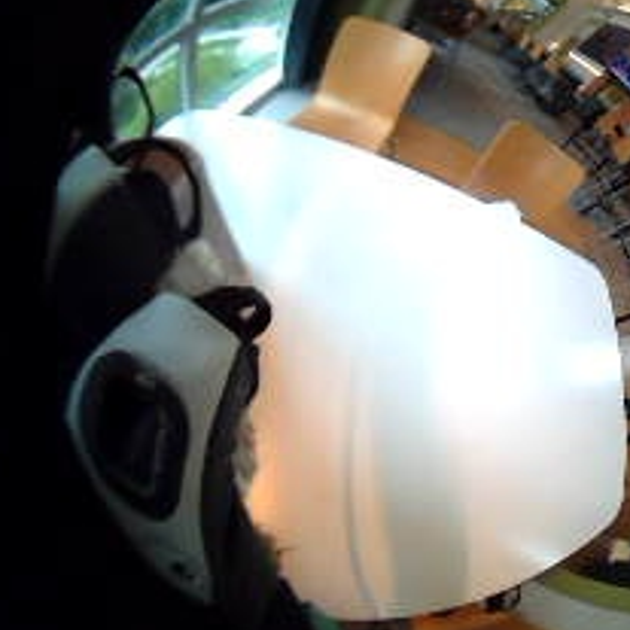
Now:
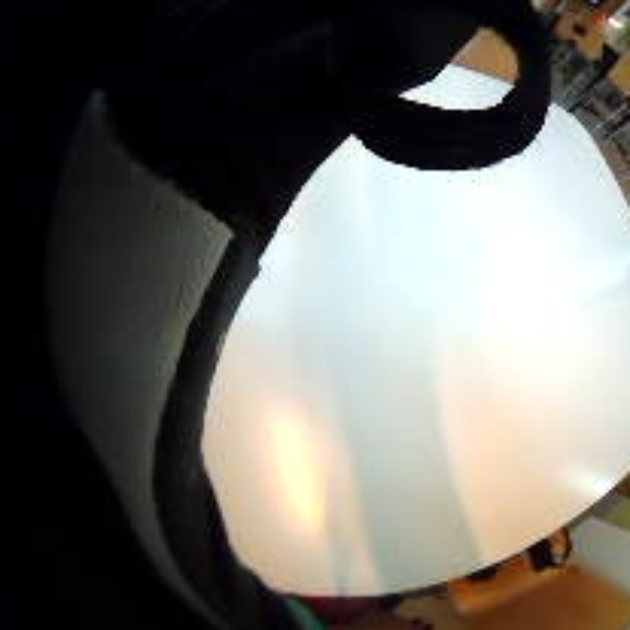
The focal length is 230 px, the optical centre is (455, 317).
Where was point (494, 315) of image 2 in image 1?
[523, 480]
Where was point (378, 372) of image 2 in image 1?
[466, 511]
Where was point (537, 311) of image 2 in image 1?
[543, 475]
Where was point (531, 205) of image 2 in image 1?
[557, 407]
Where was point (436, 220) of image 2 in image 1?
[508, 429]
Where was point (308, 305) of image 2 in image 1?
[439, 482]
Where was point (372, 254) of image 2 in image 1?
[475, 453]
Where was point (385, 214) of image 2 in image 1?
[484, 428]
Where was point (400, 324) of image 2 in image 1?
[480, 488]
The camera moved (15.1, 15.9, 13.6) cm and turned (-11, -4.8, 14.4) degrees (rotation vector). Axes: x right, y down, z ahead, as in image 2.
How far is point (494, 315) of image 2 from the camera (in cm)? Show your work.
In image 1: (523, 480)
Lens distortion: too large to triangulate
Estimated depth ≈ 19.3 cm
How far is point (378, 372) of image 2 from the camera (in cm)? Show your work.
In image 1: (466, 511)
Lens distortion: too large to triangulate
Estimated depth ≈ 15.7 cm
